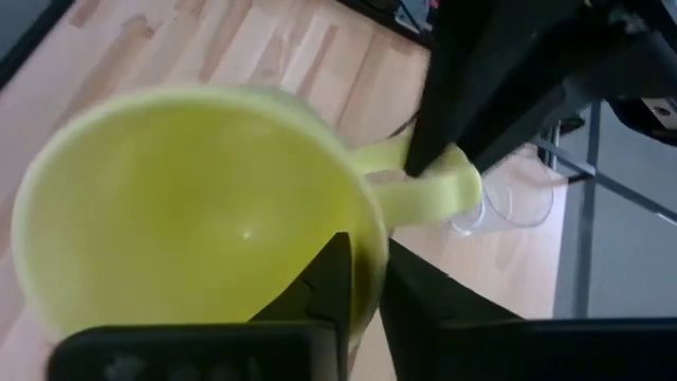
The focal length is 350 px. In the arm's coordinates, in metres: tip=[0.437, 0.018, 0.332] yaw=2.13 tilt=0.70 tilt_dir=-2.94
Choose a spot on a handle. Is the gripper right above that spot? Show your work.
Handle: pixel (421, 200)
Going straight down, the gripper lands at: (267, 279)
Offset right in the picture ≈ 0.020 m
Offset up in the picture ≈ 0.016 m
Picture right, in the arm's axes = (cos(yaw), sin(yaw)) = (cos(2.13), sin(2.13)) = (-0.531, 0.848)
Picture up, in the arm's axes = (-sin(yaw), cos(yaw)) = (-0.848, -0.531)
Move = offset right × picture right + offset up × picture up = 0.020 × (-0.531, 0.848) + 0.016 × (-0.848, -0.531) = (-0.024, 0.008) m
Target = tip + move = (0.437, 0.018) + (-0.024, 0.008) = (0.413, 0.026) m
Length of the move = √((-0.024)² + 0.008²) = 0.025 m
Lined up (within 0.02 m)? 0.025 ≥ 0.02, so no
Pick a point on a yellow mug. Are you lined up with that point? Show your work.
Yellow mug: pixel (123, 258)
Going straight down, the gripper lands at: (267, 279)
Offset right in the picture ≈ -0.081 m
Offset up in the picture ≈ -0.003 m
Picture right, in the arm's axes = (cos(yaw), sin(yaw)) = (cos(2.13), sin(2.13)) = (-0.531, 0.848)
Picture up, in the arm's axes = (-sin(yaw), cos(yaw)) = (-0.848, -0.531)
Move = offset right × picture right + offset up × picture up = -0.081 × (-0.531, 0.848) + (-0.003) × (-0.848, -0.531) = (0.046, -0.067) m
Target = tip + move = (0.437, 0.018) + (0.046, -0.067) = (0.483, -0.049) m
Length of the move = √(0.046² + (-0.067)²) = 0.081 m
Lined up (within 0.02 m)? 0.081 ≥ 0.02, so no
